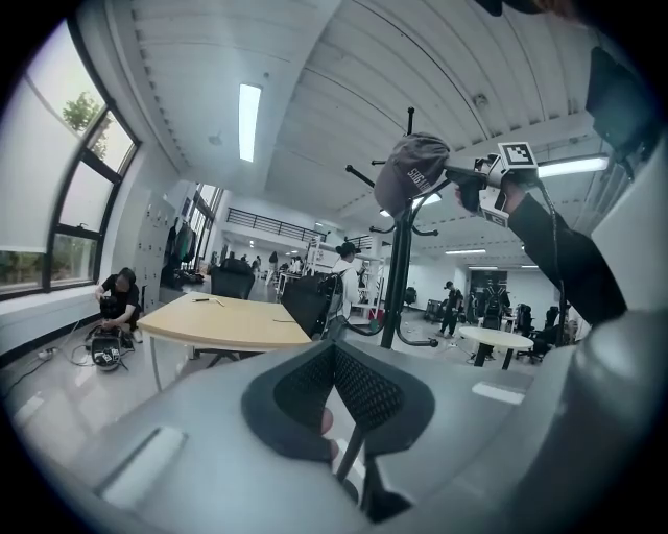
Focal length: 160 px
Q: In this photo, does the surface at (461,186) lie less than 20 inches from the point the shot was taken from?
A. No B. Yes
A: B. Yes
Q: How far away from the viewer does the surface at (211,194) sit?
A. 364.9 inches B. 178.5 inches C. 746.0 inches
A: B. 178.5 inches
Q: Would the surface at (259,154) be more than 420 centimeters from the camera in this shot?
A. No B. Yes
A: A. No
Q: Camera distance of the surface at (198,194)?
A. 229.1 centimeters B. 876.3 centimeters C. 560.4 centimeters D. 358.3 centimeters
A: D. 358.3 centimeters
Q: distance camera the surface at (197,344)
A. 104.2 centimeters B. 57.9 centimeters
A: B. 57.9 centimeters
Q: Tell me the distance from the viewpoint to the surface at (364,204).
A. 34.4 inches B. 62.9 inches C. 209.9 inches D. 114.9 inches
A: D. 114.9 inches
